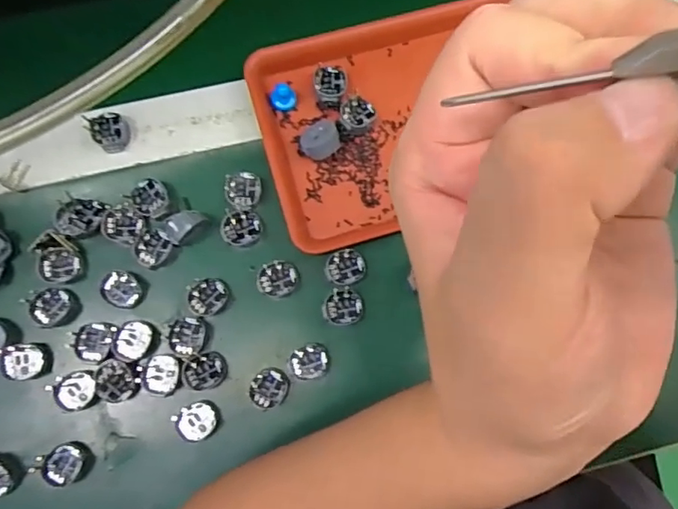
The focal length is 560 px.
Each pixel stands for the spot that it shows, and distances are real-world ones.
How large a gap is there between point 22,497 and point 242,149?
0.28 metres

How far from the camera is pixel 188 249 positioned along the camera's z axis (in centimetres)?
41.8

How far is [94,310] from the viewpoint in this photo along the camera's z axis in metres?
0.41

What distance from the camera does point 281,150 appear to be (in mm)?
417

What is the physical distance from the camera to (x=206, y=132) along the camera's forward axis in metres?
0.43

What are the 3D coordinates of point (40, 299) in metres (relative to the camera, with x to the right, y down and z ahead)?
(-0.208, 0.031, 0.402)

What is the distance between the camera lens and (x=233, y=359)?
40.2 cm

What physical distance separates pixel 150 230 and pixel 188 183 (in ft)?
0.15

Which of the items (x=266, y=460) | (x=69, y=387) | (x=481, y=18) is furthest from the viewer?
(x=69, y=387)

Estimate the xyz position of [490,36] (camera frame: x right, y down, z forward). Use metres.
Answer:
(0.032, -0.046, 0.117)

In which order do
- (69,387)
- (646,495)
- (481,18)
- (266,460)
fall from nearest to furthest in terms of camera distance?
(481,18), (266,460), (69,387), (646,495)

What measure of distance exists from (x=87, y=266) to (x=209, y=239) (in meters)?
0.09

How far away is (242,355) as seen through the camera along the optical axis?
1.317ft

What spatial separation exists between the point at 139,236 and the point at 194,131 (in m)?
0.09

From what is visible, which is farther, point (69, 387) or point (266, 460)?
point (69, 387)

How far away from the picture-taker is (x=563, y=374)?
0.10 m

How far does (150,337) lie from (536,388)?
0.35 m

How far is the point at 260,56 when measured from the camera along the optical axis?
0.41m

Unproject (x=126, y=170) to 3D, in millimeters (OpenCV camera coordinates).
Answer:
(-157, -62, 424)

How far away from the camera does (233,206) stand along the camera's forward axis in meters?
0.41

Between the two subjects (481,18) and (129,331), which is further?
(129,331)

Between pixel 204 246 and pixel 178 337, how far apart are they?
0.07 m

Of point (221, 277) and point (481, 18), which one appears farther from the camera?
point (221, 277)
